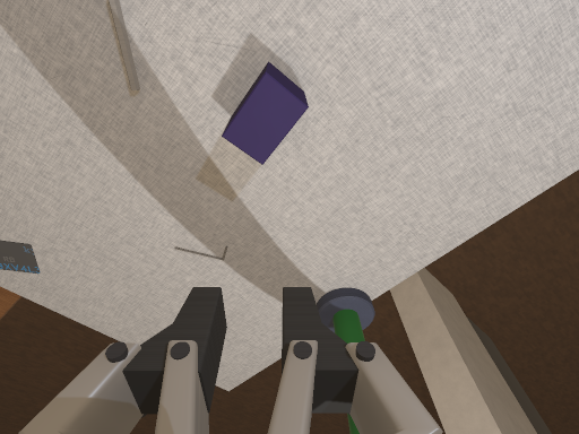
**Question:** what depth is the block at pixel (x=266, y=114) at
Tell me briefly.
**Answer:** 26.8 centimeters.

**Question:** Could you work out the distance between the card at pixel (x=17, y=257) and the hex key at pixel (x=204, y=253)? Answer in a sentence.
**Answer:** My estimate is 25.5 centimeters.

**Question:** Which is farther from the spot the photo was taken from, the surface at (x=241, y=396) or the hex key at pixel (x=204, y=253)? Tell me briefly.
**Answer:** the surface at (x=241, y=396)

**Question:** Depth reading at the surface at (x=191, y=110)? Tell me briefly.
**Answer:** 32.9 centimeters or so.

**Question:** Now determine: the card at pixel (x=17, y=257) or the surface at (x=13, y=185), which is farther from the camera? Answer in a sentence.
**Answer:** That's the card at pixel (x=17, y=257).

